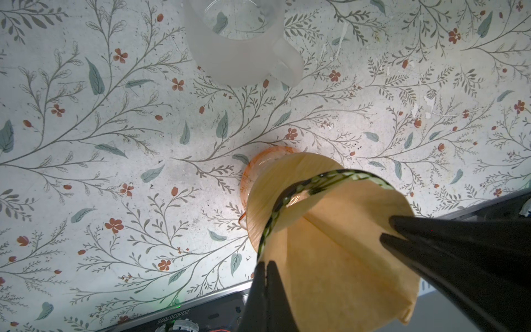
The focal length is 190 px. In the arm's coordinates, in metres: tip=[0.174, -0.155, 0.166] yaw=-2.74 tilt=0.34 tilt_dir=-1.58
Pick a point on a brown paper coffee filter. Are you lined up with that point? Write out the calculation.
Brown paper coffee filter: pixel (351, 288)
Spot straight below the gripper: (246, 190)
Error right in the image ≈ 0.059 m
Error up in the image ≈ -0.027 m
Image right, in the arm's axes = (cos(yaw), sin(yaw)) = (cos(-2.74), sin(-2.74)) = (-0.920, -0.391)
Image up, in the arm's axes = (-sin(yaw), cos(yaw)) = (0.391, -0.920)
Move = error right × image right + error up × image up = 0.059 × (-0.920, -0.391) + (-0.027) × (0.391, -0.920) = (-0.065, 0.002) m
Target = tip + move = (0.174, -0.155) + (-0.065, 0.002) = (0.109, -0.153) m
Distance to move = √((-0.065)² + 0.002²) = 0.065 m
Lined up (within 0.02 m)? 0.065 ≥ 0.02, so no
